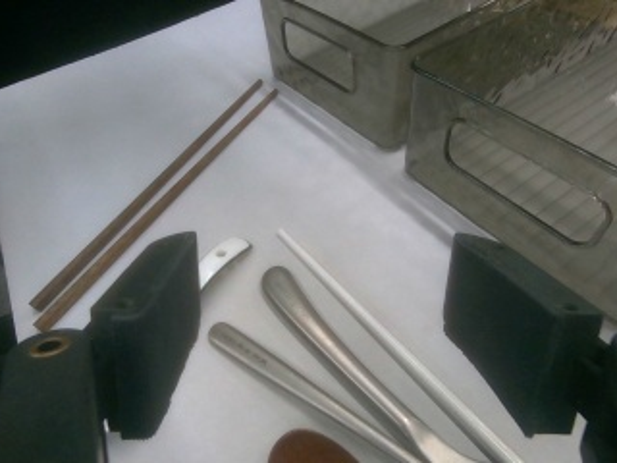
the spot at pixel [525, 137] depth from viewpoint - 18.8 cm
measured depth of the spot at pixel [575, 153] - 17.2 cm
larger camera distance the spot at pixel [363, 126] or the spot at pixel [311, 274] - the spot at pixel [363, 126]
Euclidean the spot at pixel [363, 126]–the spot at pixel [575, 153] - 14.9 cm
